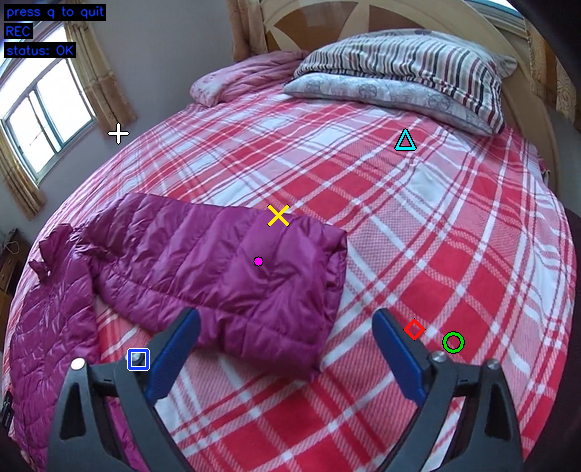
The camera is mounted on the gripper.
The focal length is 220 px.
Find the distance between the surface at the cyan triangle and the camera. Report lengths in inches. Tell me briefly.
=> 9.8 inches from the camera.
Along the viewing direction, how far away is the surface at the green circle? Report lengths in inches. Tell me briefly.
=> Close to 3.9 inches.
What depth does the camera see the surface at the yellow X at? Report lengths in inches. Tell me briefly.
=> About 6.9 inches from the camera.
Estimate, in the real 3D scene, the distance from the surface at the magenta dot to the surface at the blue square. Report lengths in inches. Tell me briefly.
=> Straight line: 4.0 inches.
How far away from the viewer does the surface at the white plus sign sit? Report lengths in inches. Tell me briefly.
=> Approximately 55.3 inches.
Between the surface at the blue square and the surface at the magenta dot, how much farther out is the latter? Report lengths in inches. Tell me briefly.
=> Just about 3.4 inches.
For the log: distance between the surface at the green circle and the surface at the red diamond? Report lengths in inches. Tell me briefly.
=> approx 1.2 inches
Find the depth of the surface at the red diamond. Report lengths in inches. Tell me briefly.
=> Maybe 4.7 inches.
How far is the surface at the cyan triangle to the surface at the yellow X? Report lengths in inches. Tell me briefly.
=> ~8.9 inches
